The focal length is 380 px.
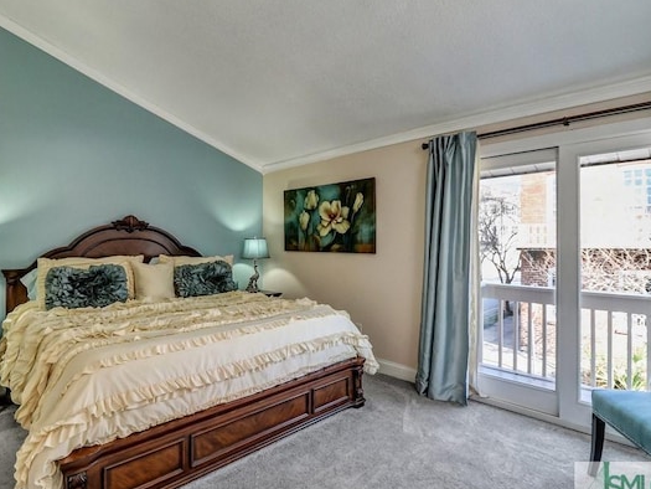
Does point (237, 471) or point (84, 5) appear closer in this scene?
point (237, 471)

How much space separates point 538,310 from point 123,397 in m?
3.18

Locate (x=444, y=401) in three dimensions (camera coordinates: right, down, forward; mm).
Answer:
(1001, 1332, 3227)

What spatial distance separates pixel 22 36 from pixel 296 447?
4.26m

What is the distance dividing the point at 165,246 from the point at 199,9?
2510 millimetres

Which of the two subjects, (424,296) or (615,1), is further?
(424,296)

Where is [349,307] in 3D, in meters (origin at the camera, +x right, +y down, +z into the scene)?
(0.26, 0.71, 4.23)

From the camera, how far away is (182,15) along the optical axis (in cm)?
276

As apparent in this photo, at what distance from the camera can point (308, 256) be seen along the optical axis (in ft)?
15.3

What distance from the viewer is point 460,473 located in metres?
2.19

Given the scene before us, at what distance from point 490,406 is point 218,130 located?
13.2ft

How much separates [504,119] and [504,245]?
1.03 metres

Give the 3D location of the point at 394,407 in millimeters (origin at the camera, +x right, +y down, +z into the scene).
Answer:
(554, 1320, 3053)

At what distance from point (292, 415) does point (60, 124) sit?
3.47 m

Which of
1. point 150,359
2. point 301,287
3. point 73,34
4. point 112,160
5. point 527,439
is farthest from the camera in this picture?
point 301,287

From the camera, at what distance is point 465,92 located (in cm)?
301

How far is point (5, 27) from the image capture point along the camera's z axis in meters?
3.26

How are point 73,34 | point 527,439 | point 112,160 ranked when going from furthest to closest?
point 112,160 → point 73,34 → point 527,439

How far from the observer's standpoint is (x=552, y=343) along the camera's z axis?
127 inches

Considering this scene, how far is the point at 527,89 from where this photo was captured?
2.87 meters

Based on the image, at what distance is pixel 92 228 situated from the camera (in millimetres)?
3731

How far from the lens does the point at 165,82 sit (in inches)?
146

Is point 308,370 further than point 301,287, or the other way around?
point 301,287
